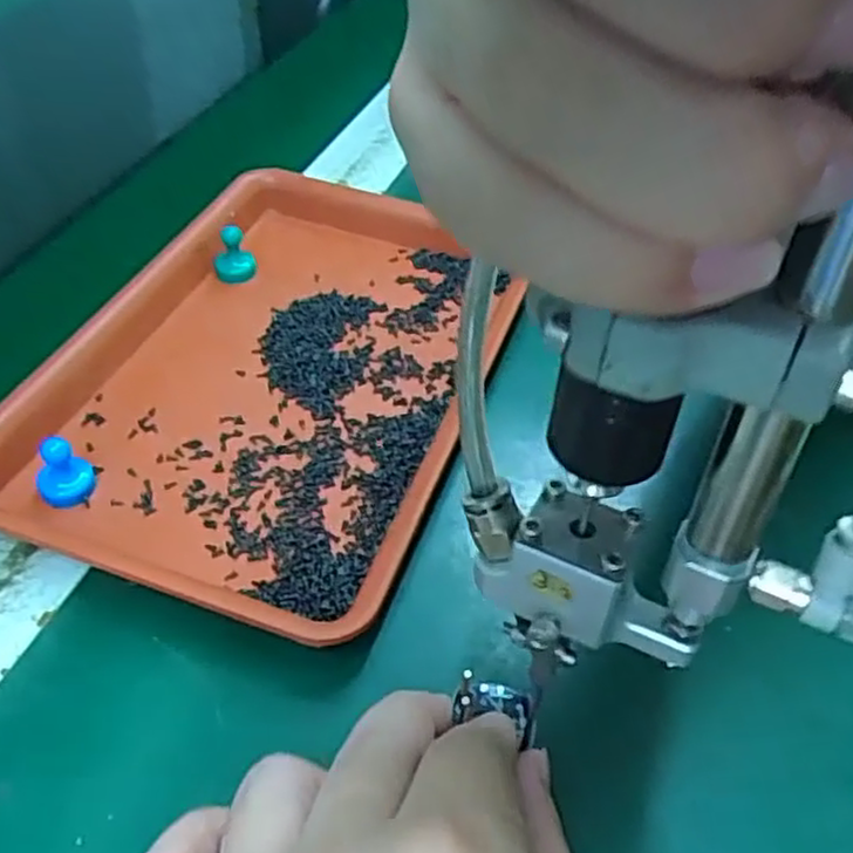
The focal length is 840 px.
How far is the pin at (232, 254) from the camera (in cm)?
38.7
